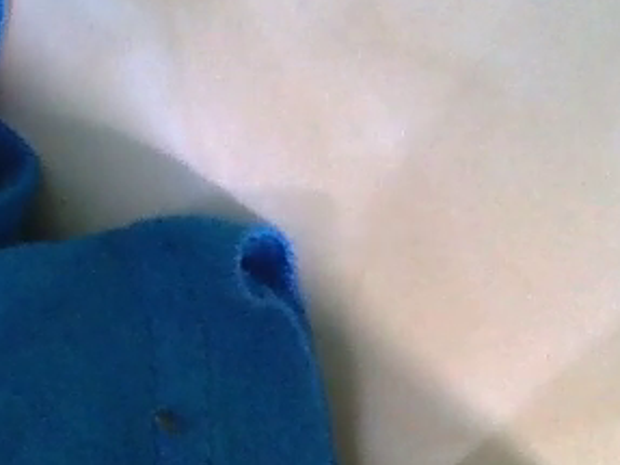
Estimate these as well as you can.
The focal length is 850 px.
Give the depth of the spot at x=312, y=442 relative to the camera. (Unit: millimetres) 83 mm
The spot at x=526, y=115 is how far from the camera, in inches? 2.6 in
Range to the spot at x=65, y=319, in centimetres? 8.3 cm
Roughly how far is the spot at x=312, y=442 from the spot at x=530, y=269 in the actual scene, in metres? 0.027 m
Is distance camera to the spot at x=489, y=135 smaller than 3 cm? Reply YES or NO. NO
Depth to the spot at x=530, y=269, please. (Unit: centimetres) 7.1 cm
